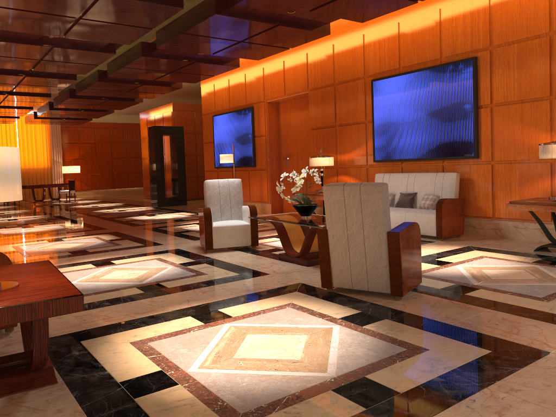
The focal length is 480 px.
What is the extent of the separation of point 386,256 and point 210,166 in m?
10.2

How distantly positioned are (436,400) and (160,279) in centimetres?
333

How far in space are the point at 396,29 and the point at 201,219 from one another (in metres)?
4.55

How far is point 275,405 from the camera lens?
2.25 m

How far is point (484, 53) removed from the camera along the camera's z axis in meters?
6.80

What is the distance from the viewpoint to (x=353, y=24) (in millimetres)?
8853

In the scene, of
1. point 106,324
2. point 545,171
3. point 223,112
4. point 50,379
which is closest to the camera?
point 50,379

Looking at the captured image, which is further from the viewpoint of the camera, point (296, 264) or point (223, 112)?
point (223, 112)

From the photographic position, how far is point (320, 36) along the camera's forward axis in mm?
8079

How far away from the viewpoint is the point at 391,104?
320 inches

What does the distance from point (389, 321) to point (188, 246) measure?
13.9ft

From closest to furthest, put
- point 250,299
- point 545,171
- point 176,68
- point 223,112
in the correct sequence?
point 250,299 < point 545,171 < point 176,68 < point 223,112

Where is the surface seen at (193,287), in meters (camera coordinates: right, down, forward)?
(-0.80, 0.94, 4.58)

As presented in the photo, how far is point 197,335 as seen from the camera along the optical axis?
3.24 meters

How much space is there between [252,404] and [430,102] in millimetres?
6263

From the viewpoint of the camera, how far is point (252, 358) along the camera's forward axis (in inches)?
111

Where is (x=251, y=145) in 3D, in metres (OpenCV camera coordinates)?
(-0.64, -1.07, 11.71)

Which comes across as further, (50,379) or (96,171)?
(96,171)

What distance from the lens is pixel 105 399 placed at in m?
2.38

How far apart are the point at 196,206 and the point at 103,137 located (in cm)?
1281

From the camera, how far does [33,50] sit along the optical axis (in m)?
8.32

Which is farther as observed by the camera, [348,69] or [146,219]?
[146,219]

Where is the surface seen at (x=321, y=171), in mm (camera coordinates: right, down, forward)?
(794, -320, 8850)
